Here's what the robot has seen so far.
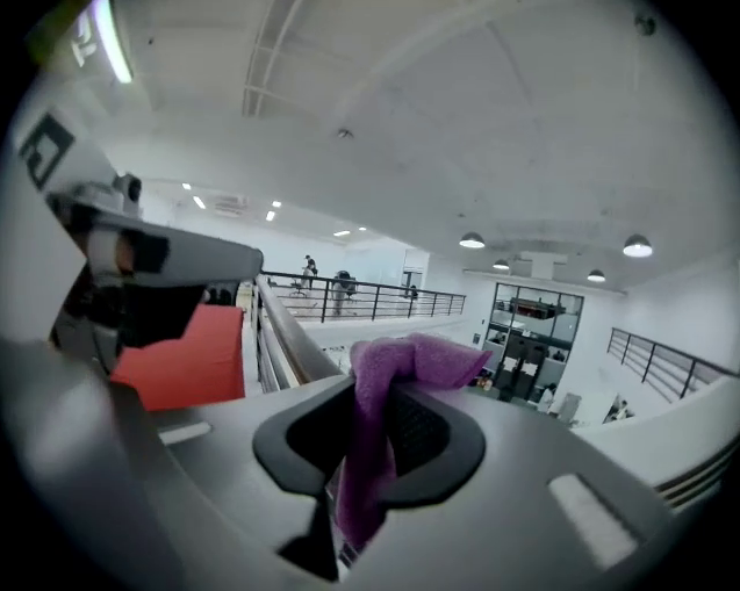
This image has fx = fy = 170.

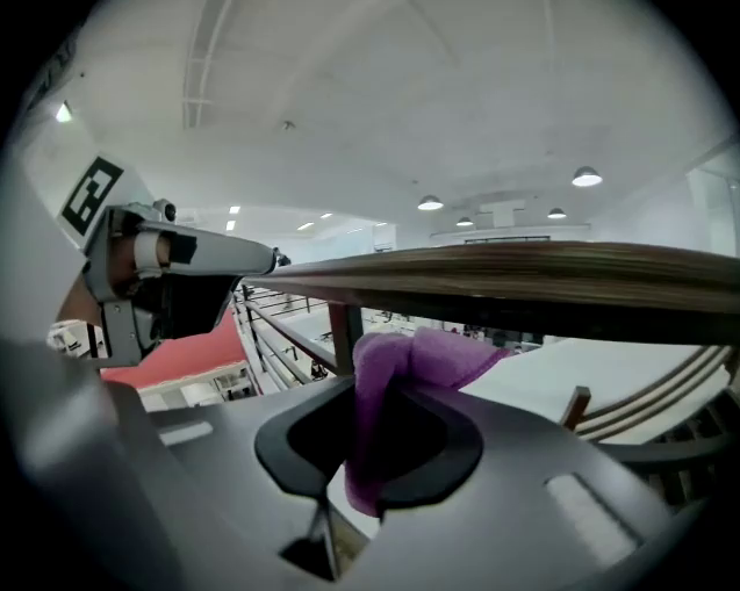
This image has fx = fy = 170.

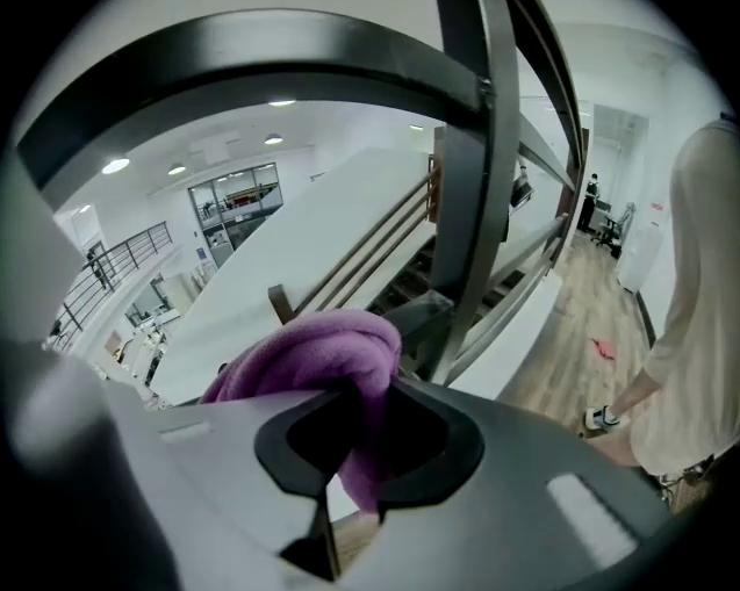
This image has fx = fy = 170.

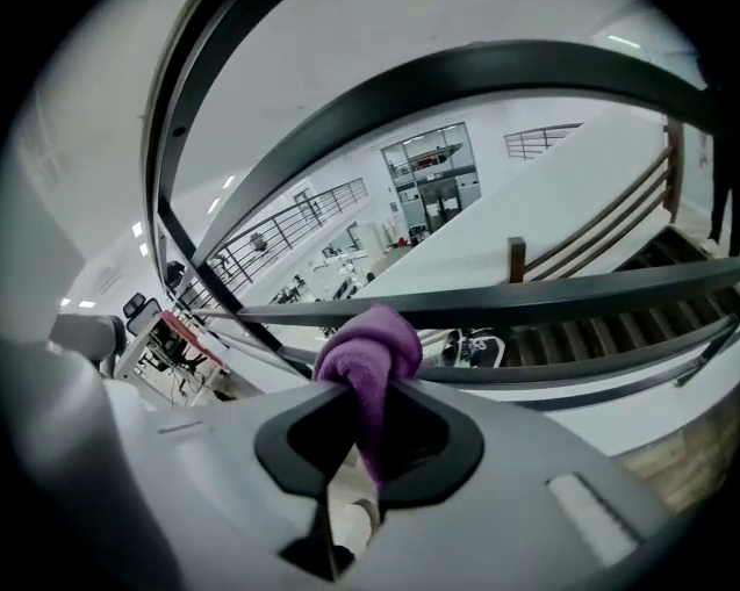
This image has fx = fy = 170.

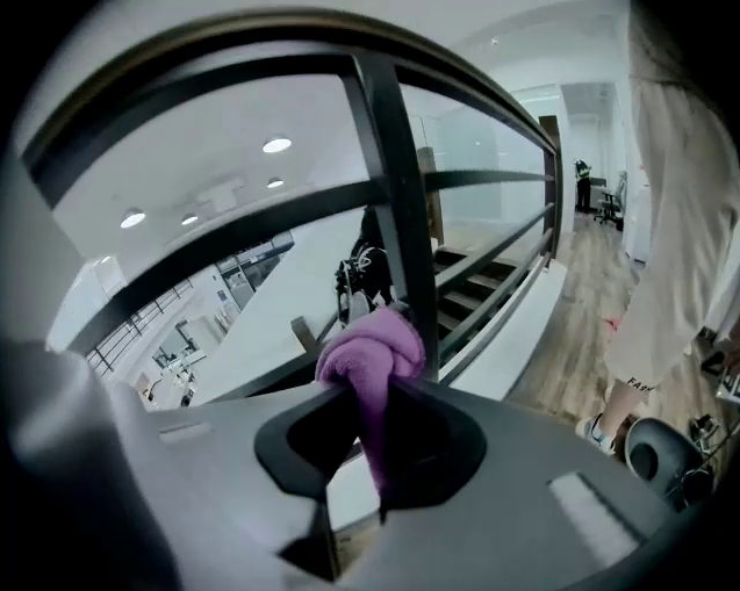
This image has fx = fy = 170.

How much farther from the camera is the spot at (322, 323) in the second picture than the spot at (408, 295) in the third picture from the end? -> 146 cm
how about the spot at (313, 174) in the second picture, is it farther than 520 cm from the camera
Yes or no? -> no
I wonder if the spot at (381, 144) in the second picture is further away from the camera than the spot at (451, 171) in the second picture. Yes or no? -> no
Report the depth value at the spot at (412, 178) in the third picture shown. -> approximately 161 cm
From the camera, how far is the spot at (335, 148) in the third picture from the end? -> approximately 375 cm
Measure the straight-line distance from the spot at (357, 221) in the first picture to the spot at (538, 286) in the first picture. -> approximately 681 cm
